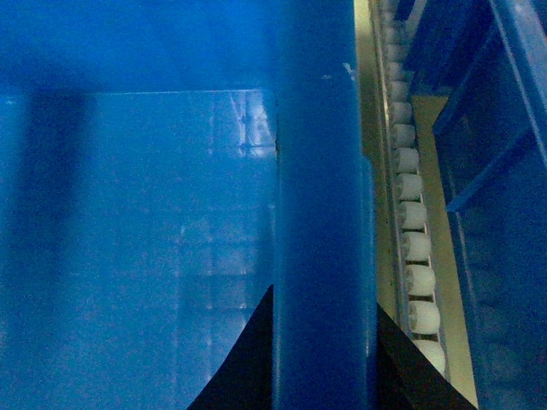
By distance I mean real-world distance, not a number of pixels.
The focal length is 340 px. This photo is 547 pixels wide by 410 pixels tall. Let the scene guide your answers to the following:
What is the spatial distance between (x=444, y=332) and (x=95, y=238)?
309mm

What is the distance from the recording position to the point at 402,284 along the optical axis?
324 millimetres

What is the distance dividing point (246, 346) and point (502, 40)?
261 millimetres

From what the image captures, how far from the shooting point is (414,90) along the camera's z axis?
0.422 meters

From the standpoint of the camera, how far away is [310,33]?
0.237 feet

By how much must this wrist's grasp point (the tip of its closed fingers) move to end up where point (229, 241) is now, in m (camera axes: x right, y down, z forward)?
(-0.044, -0.002, 0.138)

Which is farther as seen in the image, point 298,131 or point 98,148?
point 98,148

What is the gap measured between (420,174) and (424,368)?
338 millimetres

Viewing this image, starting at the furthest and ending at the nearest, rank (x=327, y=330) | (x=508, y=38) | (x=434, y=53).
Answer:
(x=434, y=53), (x=508, y=38), (x=327, y=330)

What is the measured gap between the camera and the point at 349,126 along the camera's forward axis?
0.070 metres

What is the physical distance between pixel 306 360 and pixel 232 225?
0.184m

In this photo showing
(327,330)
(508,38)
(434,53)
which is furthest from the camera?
(434,53)

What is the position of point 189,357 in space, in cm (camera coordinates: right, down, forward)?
(-5.6, 9.1, 21.3)

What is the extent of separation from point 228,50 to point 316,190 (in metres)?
0.184

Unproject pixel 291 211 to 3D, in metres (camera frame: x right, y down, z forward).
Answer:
(0.002, 0.000, 0.067)

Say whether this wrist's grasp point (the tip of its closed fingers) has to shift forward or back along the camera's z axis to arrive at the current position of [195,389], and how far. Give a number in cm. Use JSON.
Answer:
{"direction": "forward", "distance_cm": 8.7}

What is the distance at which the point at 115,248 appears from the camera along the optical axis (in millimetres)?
226

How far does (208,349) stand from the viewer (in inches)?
8.52

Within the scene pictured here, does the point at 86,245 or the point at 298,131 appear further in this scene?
the point at 86,245

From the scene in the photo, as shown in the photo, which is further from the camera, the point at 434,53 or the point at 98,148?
the point at 434,53

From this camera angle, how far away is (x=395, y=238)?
0.339 meters

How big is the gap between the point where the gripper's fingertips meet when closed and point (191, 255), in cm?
14.7

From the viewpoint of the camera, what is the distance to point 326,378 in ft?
0.208

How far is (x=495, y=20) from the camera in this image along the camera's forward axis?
0.234m

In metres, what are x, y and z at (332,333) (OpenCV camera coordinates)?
(0.010, 0.023, 0.064)

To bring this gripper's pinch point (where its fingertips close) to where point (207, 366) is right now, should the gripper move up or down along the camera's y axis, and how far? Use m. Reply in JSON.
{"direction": "down", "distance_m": 0.066}
